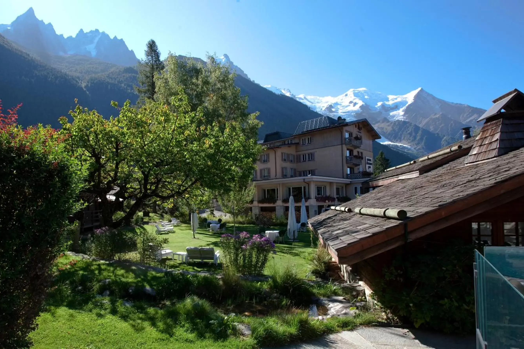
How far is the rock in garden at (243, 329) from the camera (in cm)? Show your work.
Edges: (235, 329), (251, 329)
Real span ≈ 28.2 cm
Apparent span = 251 - 235 = 16 px
Focal length ≈ 320 px
Depth = focal length · real span / apparent span = 320 · 28.2 / 16 = 564.0 cm
